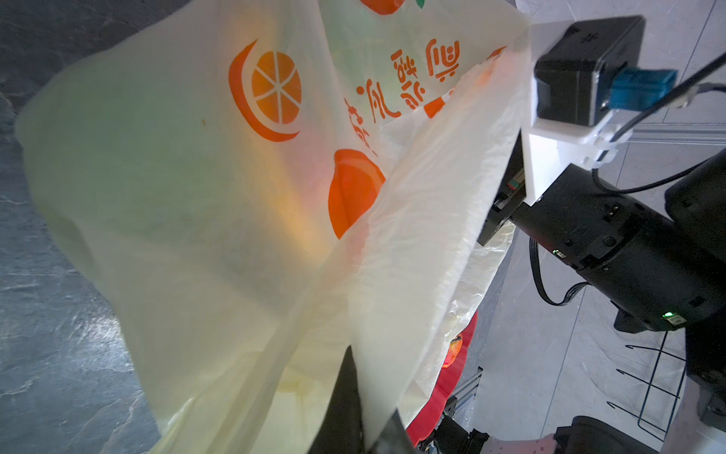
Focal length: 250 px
**Question:** which one is more distant point (x=539, y=210) or point (x=152, y=71)
**Answer:** point (x=539, y=210)

